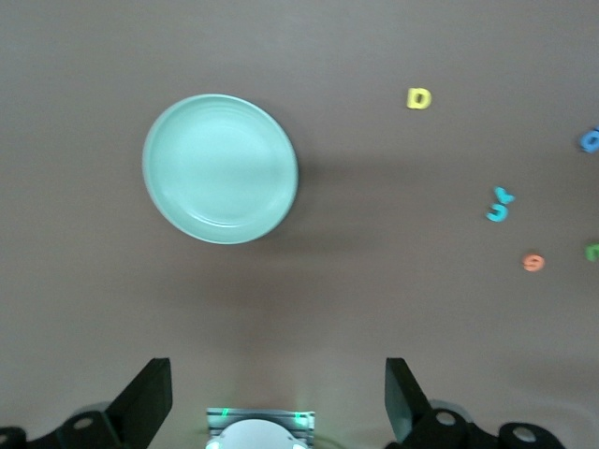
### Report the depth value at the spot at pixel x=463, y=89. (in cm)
45.1 centimetres, roughly.

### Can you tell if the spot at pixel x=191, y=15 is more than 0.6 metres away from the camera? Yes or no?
No.

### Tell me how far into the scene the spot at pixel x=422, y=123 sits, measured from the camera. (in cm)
I'd say 46.8 centimetres.

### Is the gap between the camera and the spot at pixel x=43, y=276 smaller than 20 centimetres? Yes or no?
No.

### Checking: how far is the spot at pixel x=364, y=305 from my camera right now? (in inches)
22.4 inches, roughly.

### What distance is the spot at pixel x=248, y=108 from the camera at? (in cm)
The camera is 44.3 centimetres from the spot at pixel x=248, y=108.

